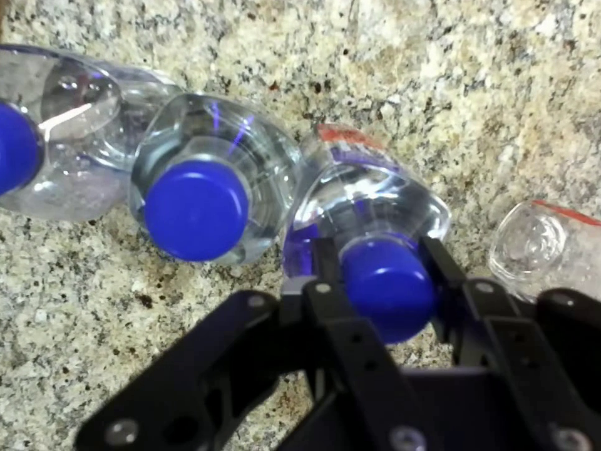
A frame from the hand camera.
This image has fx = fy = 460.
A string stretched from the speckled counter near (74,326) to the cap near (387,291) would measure 27.9 cm.
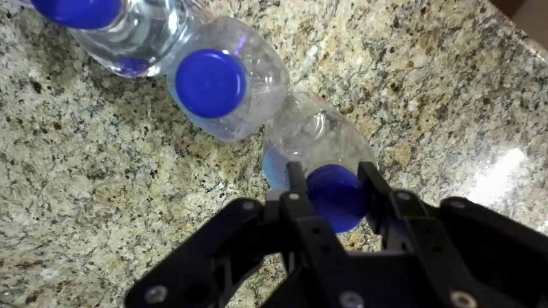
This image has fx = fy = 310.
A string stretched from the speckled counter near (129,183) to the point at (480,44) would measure 37.8 cm.
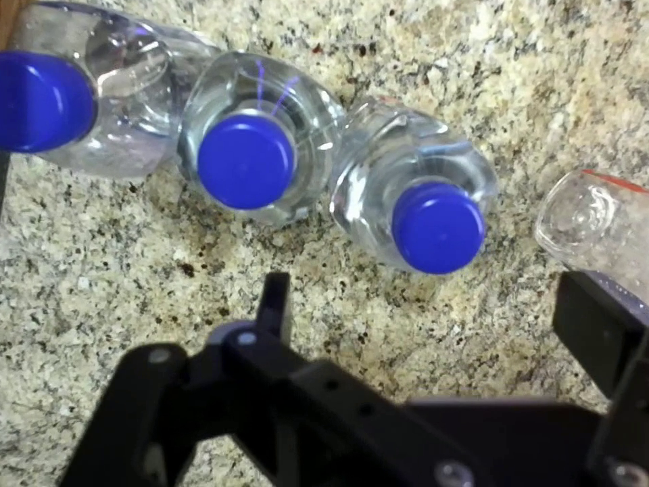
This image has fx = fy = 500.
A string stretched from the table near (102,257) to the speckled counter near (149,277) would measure 3.5 cm.
